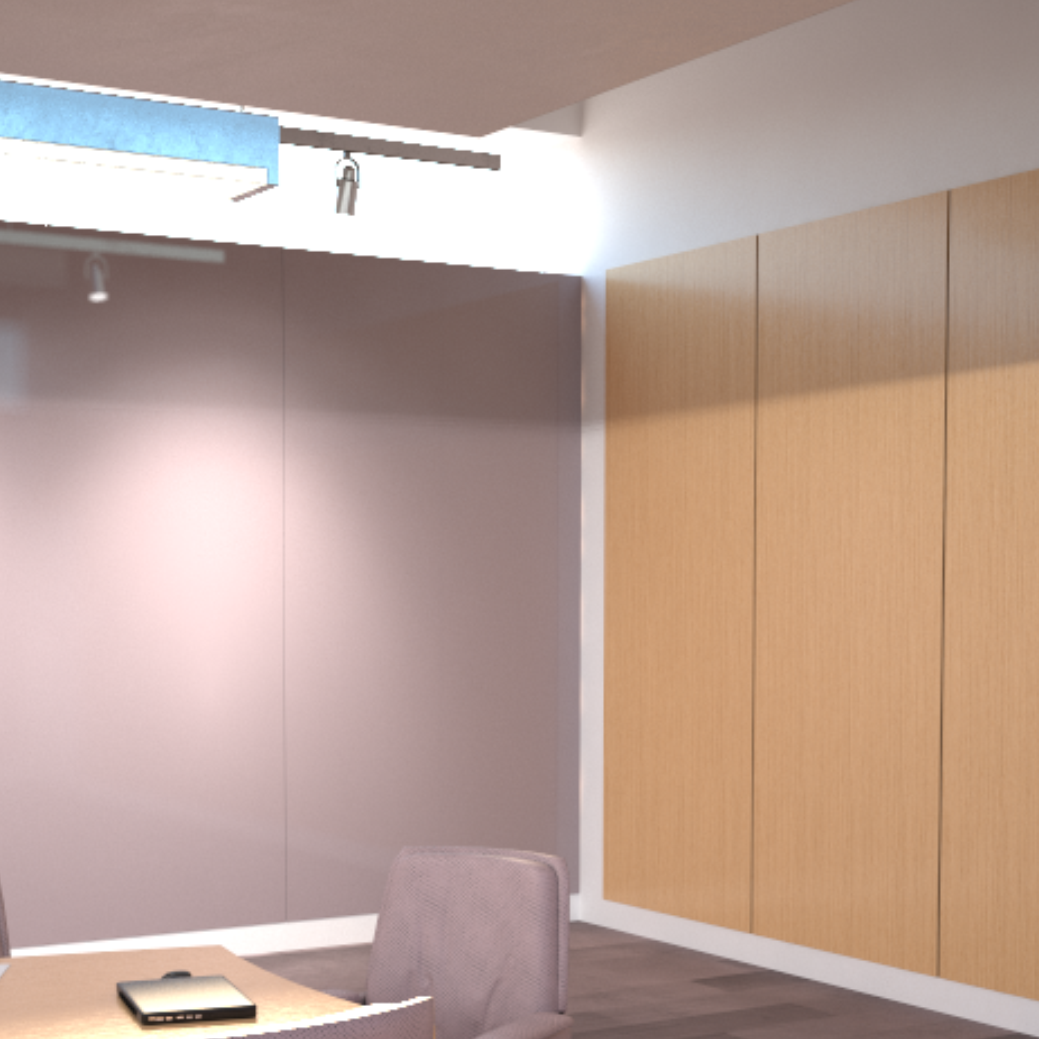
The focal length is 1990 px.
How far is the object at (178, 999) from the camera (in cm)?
401.1
